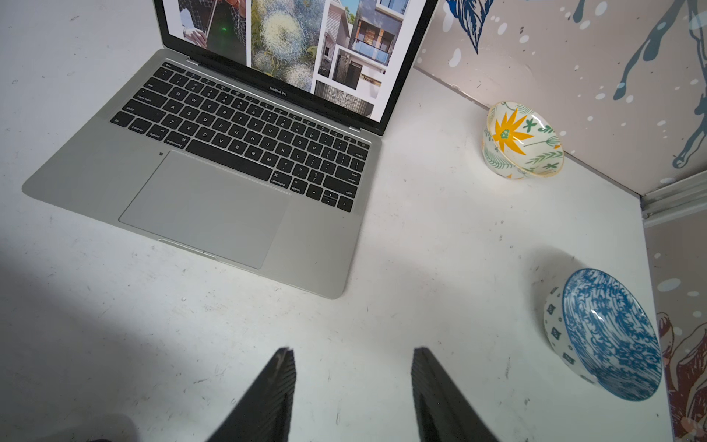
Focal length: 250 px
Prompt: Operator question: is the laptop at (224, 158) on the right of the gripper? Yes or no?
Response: no

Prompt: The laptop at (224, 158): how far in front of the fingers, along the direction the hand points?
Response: 218 mm

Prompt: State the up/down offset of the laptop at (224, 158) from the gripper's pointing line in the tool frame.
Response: up 19 mm

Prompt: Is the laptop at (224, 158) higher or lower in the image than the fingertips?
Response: higher

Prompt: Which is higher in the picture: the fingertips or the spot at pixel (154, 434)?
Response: the fingertips

